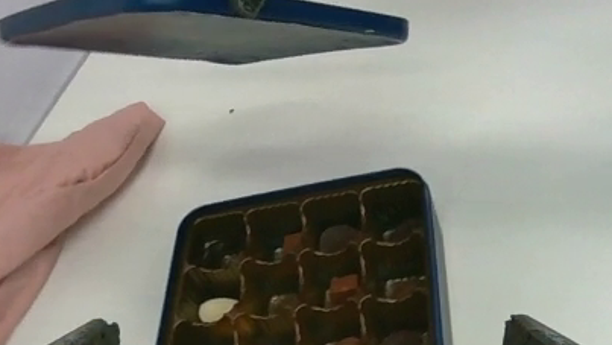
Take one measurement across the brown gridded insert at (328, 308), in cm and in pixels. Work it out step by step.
Actual size ≈ 17.0 cm
Edges: (174, 320), (430, 301)
Size in the image = sqrt((430 - 174)^2 + (320 - 301)^2) = 257 px
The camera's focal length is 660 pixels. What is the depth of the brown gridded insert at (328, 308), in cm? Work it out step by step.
Depth = focal length * actual size / size in the image = 660 * 17.0 / 257 = 43.7 cm
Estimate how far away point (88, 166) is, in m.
0.576
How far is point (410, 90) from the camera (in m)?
0.568
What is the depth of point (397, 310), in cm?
40.7
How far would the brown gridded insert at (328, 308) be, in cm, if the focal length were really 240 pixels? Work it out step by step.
Depth = focal length * actual size / size in the image = 240 * 17.0 / 257 = 15.9 cm
